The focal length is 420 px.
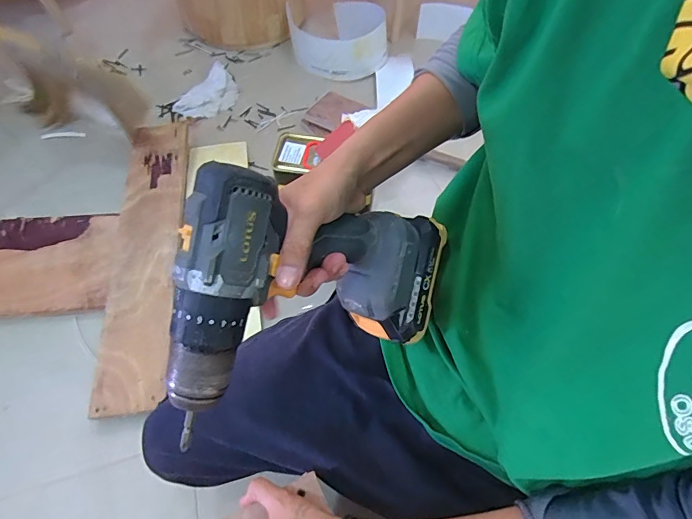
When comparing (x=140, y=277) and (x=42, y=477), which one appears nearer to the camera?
(x=42, y=477)

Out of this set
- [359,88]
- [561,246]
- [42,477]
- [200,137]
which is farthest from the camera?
[359,88]

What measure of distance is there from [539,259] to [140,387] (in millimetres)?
649

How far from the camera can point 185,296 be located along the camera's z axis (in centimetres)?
26.2

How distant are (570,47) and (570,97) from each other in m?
0.02

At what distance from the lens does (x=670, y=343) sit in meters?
0.21

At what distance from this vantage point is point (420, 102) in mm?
362

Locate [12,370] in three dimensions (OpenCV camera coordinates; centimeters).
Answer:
(-57.2, 19.1, 72.5)

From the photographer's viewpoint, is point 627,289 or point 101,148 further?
point 101,148

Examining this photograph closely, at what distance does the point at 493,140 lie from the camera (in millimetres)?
275

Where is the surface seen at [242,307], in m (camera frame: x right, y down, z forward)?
(-0.067, 0.031, 0.273)

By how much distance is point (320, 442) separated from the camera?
0.45m

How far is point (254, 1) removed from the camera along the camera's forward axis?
1177mm

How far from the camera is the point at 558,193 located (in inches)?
9.44

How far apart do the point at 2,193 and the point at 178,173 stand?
0.46 metres

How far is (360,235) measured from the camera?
1.117 ft

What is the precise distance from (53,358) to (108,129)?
0.59 m

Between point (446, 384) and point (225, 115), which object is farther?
point (225, 115)

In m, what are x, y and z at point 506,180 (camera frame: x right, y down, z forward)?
(0.105, -0.052, 0.276)

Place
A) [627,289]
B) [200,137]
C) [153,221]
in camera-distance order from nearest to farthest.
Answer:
[627,289] → [153,221] → [200,137]

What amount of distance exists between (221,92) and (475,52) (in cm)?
93.8

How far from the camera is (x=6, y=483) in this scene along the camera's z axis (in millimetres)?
636

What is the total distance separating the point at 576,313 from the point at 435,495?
0.834 ft
